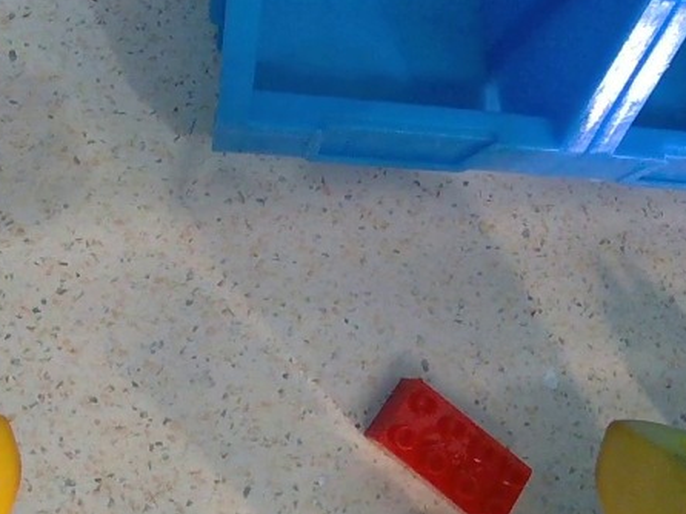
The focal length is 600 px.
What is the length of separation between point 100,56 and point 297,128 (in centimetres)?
11.2

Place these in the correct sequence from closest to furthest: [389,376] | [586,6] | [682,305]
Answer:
1. [586,6]
2. [389,376]
3. [682,305]

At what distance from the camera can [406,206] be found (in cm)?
29.1

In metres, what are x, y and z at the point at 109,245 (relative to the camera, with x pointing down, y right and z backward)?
(-0.005, -0.100, -0.251)

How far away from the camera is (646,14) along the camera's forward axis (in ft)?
0.69

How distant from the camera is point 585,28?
0.24m

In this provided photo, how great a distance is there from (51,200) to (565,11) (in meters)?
0.23

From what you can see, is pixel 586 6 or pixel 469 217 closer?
pixel 586 6

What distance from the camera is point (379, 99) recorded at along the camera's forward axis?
0.966 feet

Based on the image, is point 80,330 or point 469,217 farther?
point 469,217

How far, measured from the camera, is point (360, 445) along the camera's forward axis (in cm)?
26.4

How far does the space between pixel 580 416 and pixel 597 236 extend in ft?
0.30

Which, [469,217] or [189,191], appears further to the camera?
[469,217]

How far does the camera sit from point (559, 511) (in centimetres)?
28.2

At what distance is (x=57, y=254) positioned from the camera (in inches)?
9.62

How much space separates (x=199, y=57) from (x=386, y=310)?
14.8 cm

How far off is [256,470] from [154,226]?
0.11 metres

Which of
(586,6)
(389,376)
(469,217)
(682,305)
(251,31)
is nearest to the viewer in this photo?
(251,31)

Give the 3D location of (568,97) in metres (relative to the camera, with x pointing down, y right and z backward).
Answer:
(-0.066, 0.093, -0.251)

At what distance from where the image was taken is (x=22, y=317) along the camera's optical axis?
23.6 cm

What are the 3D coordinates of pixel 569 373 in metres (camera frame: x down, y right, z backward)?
(0.055, 0.108, -0.297)

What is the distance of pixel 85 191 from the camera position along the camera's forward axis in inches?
9.92

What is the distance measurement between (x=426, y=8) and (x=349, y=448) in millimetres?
221
